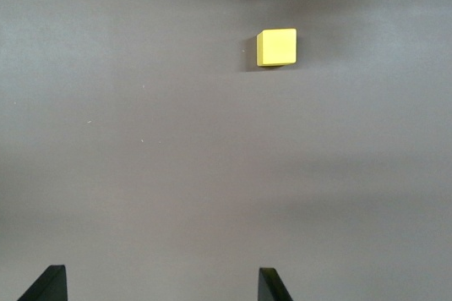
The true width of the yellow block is 2.2 in.
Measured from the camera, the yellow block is 19.0 in away.
